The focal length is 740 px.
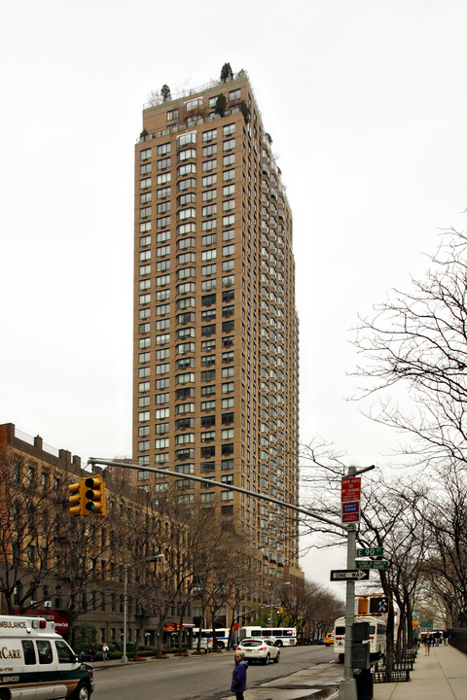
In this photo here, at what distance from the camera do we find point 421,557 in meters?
40.6

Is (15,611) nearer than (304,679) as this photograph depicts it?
No

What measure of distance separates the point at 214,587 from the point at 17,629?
57599 millimetres

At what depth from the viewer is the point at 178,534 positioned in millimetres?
60844

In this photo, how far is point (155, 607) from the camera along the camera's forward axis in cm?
5991

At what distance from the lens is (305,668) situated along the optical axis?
134 ft

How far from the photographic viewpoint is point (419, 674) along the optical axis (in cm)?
3075

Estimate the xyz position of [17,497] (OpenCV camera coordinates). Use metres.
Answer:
(-11.26, 7.70, 38.69)

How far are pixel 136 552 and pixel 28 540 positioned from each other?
9182 mm

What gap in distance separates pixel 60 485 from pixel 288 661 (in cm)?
2004

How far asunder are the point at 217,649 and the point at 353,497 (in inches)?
2352

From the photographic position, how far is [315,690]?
26.7 metres

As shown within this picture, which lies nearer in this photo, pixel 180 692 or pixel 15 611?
pixel 180 692

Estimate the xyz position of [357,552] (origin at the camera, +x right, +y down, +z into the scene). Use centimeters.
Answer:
(331, 541, 1975)

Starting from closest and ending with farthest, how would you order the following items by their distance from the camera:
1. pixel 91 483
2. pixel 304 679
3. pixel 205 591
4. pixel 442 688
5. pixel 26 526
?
pixel 91 483 < pixel 442 688 < pixel 304 679 < pixel 26 526 < pixel 205 591

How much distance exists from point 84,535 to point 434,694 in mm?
25392

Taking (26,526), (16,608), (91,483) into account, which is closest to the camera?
(91,483)

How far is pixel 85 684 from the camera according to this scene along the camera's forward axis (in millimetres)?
21250

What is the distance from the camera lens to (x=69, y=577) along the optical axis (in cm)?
4316

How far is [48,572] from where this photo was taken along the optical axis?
39219 mm

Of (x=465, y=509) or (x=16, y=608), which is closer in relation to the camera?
(x=465, y=509)

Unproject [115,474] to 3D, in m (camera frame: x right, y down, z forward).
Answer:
(-10.18, 10.77, 63.78)

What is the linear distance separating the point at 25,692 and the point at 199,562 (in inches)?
1763
